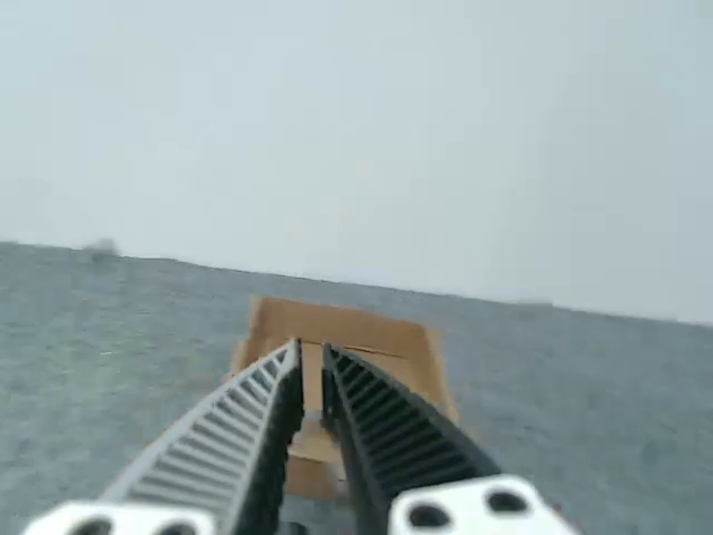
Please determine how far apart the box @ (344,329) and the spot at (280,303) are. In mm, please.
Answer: 68 mm
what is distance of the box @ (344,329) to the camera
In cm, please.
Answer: 49.1 cm
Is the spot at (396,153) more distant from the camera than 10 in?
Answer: yes
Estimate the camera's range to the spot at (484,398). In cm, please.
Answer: 46.8 cm
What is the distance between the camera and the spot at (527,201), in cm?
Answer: 58.4 cm
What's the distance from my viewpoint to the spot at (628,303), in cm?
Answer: 66.9 cm
